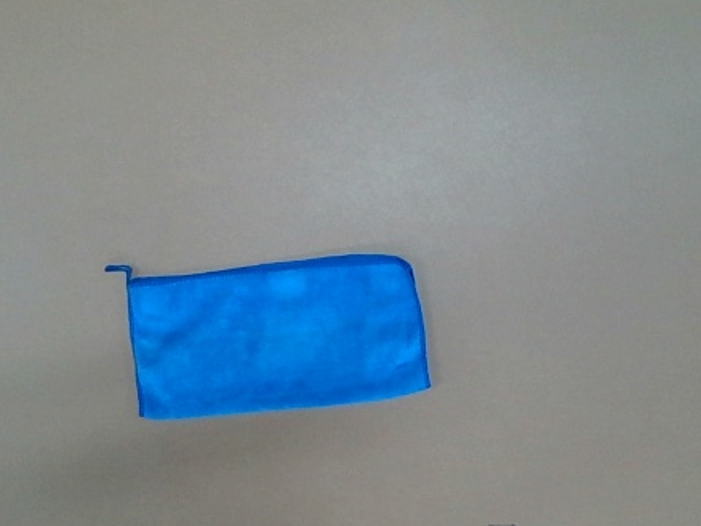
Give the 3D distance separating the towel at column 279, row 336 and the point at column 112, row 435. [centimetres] Estimated: 20.4 cm.
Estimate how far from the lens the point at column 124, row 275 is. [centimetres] Maybe 62.3 cm.
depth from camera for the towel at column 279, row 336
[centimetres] 62.9 cm, roughly.
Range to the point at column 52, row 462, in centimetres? Looks like 63.0 cm.
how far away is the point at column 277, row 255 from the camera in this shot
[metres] Looks like 0.626 m.
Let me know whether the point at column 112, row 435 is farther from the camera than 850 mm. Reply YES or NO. NO
